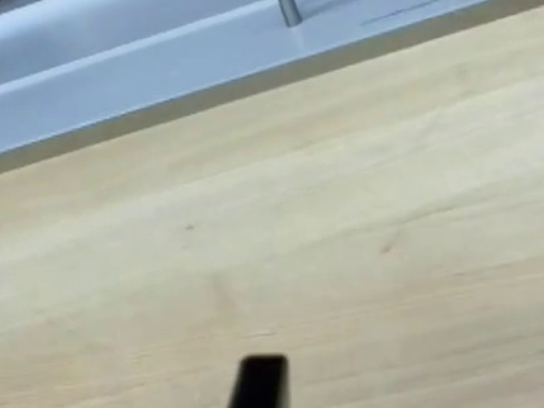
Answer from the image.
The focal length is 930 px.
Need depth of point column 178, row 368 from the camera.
Its depth is about 16.3 in.

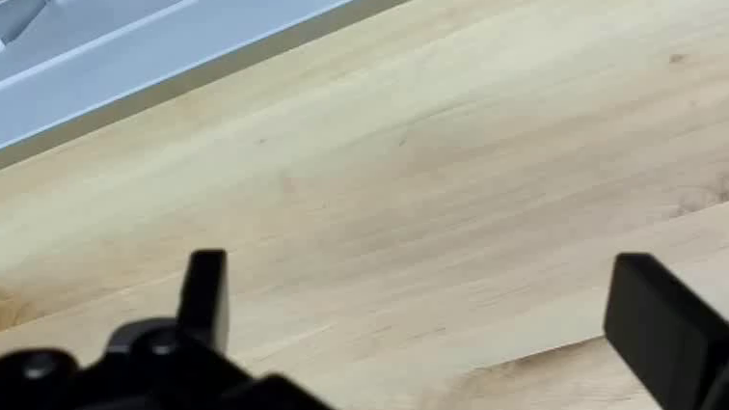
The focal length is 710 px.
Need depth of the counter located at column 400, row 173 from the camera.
Its depth is about 16.7 in.

